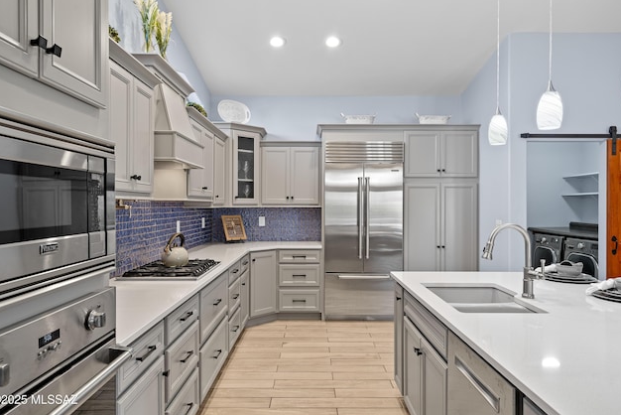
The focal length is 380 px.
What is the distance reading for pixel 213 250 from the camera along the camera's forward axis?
13.3 ft

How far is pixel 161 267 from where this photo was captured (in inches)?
107

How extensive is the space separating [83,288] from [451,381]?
142cm

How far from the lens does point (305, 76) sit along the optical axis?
4634 millimetres

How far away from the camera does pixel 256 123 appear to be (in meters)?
5.12

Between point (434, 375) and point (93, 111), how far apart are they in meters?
1.78

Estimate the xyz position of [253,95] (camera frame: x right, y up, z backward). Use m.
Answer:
(-0.77, 1.51, -5.10)

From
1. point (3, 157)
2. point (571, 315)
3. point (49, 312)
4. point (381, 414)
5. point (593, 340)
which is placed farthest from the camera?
point (381, 414)

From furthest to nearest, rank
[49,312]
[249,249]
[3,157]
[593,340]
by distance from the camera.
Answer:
[249,249]
[593,340]
[49,312]
[3,157]

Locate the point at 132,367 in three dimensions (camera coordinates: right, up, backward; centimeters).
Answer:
(-67, -61, -142)

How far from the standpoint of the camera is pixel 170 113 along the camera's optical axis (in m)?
2.45

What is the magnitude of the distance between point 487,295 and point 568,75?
2.80 meters

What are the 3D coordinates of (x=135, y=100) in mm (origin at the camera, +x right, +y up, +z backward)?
(-970, 591, -2080)

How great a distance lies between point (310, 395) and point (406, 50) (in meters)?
3.53

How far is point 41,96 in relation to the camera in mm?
844

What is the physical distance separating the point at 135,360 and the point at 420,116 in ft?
13.9

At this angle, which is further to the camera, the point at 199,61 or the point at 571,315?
the point at 199,61

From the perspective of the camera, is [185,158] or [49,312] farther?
[185,158]

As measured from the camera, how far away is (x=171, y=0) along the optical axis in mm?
3306

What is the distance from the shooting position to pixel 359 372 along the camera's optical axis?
121 inches

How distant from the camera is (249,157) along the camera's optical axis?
15.4ft

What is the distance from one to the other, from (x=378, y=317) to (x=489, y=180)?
2.02 meters

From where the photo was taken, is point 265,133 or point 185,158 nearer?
point 185,158
